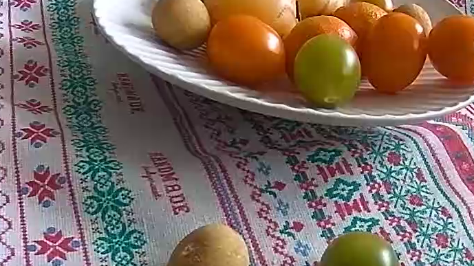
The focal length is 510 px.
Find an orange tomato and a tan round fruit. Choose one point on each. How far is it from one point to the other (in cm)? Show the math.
Orange tomato: pixel (245, 51), depth ≈ 21.6 cm
Tan round fruit: pixel (179, 16), depth ≈ 22.9 cm
Gap in the image plane ≈ 3.4 cm
Depth gap = 22.9 - 21.6 = 1.3 cm
Distance = √(gap in the image plane² + depth gap²) = √(3.4² + 1.3²) = 3.6 cm
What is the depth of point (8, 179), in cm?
20.3
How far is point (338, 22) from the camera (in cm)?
21.8
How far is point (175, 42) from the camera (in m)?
0.23
